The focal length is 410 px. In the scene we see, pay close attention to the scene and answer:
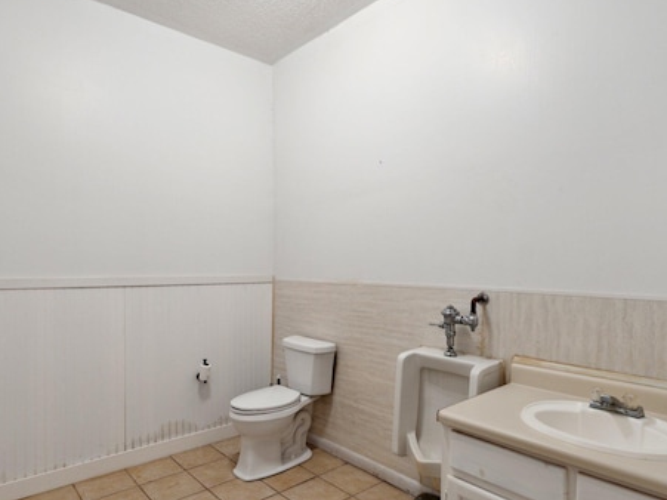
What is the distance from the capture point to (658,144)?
1456 millimetres

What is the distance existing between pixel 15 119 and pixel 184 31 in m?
1.16

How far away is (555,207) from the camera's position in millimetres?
1681

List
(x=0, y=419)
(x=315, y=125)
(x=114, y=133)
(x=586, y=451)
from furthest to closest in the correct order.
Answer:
(x=315, y=125)
(x=114, y=133)
(x=0, y=419)
(x=586, y=451)

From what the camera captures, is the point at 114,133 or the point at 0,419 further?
the point at 114,133

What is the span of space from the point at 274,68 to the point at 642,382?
9.13 feet

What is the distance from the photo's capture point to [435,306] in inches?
80.0

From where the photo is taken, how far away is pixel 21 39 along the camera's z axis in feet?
6.47

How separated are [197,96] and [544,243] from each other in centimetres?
219

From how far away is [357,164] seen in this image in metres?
2.42

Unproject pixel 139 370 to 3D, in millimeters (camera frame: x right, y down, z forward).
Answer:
(-1138, 704, 2339)

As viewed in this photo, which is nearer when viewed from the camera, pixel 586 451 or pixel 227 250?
pixel 586 451

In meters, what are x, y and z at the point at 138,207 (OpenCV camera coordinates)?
(-1.16, -0.25, 2.36)

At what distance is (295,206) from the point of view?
112 inches

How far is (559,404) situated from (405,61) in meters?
1.71

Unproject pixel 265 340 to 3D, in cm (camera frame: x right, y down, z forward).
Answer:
(-50, 65, 295)

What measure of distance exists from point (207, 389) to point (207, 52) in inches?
87.4

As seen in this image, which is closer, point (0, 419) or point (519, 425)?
point (519, 425)

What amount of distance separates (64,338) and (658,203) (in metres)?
2.63

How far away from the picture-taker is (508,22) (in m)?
1.82

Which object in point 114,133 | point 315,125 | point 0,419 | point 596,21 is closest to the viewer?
point 596,21

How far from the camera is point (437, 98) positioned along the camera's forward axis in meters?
2.05

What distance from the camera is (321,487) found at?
216cm
